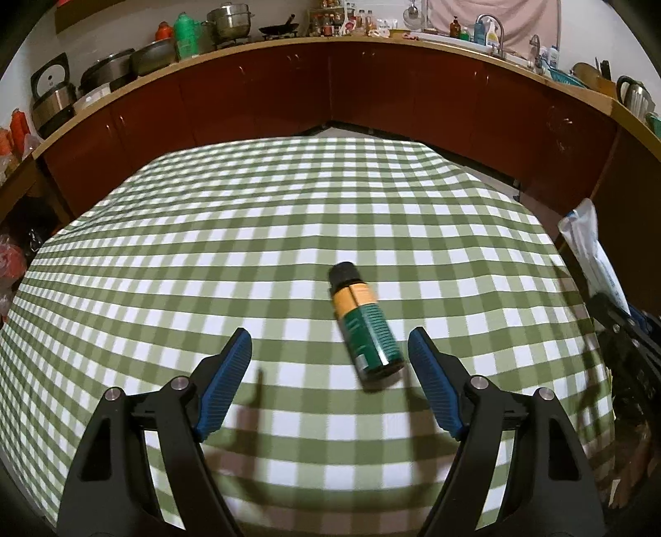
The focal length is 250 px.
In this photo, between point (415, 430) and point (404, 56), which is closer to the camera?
point (415, 430)

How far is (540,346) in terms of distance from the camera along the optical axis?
12.1 cm

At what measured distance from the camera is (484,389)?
0.066 m

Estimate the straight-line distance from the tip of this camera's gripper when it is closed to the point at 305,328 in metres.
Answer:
0.025

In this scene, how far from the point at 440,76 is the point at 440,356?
1597mm

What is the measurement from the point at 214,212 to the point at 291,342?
161 mm

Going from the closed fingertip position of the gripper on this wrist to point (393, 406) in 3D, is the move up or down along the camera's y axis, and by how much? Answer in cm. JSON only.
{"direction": "down", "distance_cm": 3.8}

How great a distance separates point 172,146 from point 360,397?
4.082ft

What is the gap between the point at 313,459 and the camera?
0.332 feet

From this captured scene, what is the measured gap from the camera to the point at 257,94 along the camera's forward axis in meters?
1.119

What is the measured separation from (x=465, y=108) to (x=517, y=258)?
1.455 m

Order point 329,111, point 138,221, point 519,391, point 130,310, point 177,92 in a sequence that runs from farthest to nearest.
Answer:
point 329,111 → point 177,92 → point 138,221 → point 130,310 → point 519,391

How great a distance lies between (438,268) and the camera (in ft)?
0.569

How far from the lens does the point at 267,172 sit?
29.9cm

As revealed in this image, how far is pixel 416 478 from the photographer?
90 millimetres

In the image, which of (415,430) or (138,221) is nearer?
(415,430)

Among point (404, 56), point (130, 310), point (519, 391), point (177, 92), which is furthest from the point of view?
point (404, 56)

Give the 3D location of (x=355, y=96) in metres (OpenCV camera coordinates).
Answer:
(0.162, -1.192, 1.472)

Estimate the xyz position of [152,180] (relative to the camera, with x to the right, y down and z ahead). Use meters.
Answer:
(-0.301, -0.147, 0.332)

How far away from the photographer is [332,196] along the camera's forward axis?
9.36 inches

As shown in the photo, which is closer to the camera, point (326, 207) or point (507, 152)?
point (326, 207)

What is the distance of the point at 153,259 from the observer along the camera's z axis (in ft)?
0.639

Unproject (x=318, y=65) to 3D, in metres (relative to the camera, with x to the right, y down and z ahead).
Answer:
(-0.092, -1.361, 1.309)

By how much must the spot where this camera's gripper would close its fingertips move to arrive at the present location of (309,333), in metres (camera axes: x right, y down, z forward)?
(-0.013, 0.004, 0.018)

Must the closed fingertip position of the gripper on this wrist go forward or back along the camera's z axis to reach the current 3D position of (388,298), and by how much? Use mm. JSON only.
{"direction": "forward", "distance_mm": 30}

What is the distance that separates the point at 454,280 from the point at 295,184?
0.636ft

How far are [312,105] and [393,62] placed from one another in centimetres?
63.1
